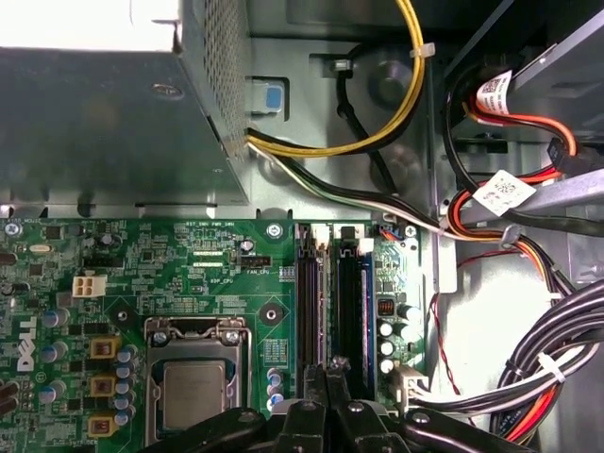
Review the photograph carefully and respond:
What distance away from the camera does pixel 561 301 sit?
0.507 ft

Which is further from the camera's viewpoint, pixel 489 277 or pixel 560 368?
pixel 489 277

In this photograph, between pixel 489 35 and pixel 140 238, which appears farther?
pixel 140 238

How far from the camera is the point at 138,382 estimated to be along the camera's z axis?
0.601 feet

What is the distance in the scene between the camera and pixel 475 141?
213 millimetres

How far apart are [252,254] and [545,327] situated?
0.448 ft

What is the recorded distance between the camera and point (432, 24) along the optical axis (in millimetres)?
201

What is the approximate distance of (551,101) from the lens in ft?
0.53

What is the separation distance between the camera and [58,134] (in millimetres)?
93

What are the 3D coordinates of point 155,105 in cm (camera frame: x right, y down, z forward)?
(-3.0, -2.6, 7.6)

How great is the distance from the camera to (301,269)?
0.19 meters

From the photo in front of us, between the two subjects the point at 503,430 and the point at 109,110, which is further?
the point at 503,430

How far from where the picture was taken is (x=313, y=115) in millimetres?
216

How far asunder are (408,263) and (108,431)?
17.3 centimetres

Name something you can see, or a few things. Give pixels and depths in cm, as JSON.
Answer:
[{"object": "CPU socket", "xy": [193, 389], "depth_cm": 18.2}, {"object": "motherboard", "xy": [199, 256], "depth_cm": 19.4}]

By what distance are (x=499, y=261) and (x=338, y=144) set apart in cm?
11.8

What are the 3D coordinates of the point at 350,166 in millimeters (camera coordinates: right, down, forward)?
(28, -37, 214)

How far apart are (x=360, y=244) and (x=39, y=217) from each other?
0.17 metres
